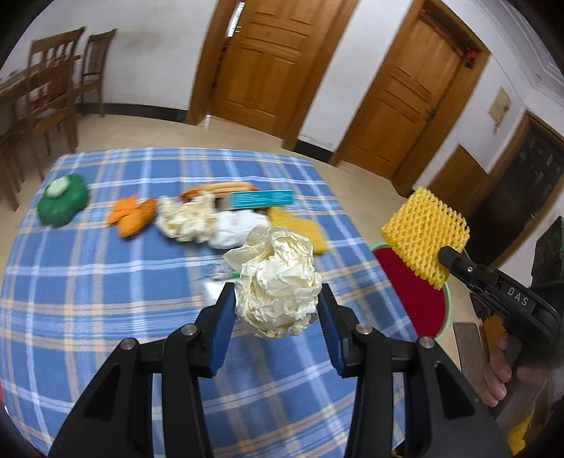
Distance of the point at x=116, y=208 from camera < 500 mm? True or false?

true

Distance of the point at x=133, y=310 from camera < 300 mm? True or false?

true

Distance of the point at x=178, y=257 from camera < 440 mm? True or false?

true

Distance of the point at x=424, y=76 from camera < 1000 mm? True or false?

false

